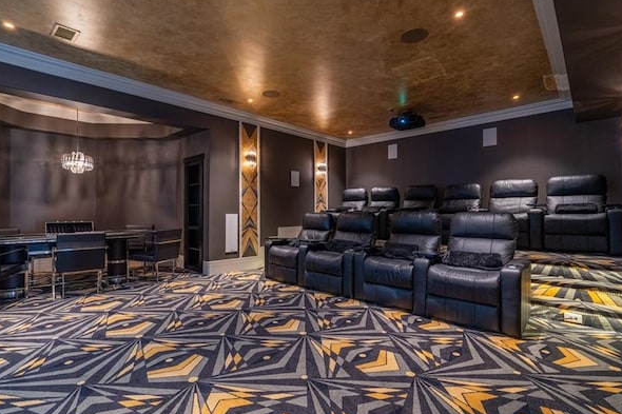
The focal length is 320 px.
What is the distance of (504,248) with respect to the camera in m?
3.46

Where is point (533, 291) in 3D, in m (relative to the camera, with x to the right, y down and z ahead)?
(2.63, 0.99, 3.75)

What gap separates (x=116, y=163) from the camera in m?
7.13

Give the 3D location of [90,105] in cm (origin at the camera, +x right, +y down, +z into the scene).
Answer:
(-311, -142, 451)

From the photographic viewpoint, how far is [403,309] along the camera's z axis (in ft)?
11.8

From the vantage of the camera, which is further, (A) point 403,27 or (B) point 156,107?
(B) point 156,107

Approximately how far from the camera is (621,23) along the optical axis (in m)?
2.63

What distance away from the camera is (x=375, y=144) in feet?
27.8

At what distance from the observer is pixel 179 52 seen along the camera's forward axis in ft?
12.7

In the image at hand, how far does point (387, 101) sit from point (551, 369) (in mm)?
4623

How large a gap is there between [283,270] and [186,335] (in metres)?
2.15

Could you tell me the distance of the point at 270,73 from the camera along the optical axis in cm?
445

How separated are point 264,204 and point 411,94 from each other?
3.58m

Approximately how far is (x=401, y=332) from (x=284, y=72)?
3583 mm

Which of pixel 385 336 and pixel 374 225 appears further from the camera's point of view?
pixel 374 225

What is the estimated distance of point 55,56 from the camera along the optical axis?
400 centimetres

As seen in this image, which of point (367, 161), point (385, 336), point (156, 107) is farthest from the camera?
point (367, 161)

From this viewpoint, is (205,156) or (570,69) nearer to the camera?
(570,69)

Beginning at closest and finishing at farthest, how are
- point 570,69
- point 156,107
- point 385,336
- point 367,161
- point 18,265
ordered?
point 385,336 → point 570,69 → point 18,265 → point 156,107 → point 367,161

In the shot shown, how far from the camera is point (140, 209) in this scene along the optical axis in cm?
725

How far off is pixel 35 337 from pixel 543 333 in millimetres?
4729

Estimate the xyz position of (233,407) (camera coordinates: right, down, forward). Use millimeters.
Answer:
(-460, 1191, 1882)

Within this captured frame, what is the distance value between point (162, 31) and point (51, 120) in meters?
4.60
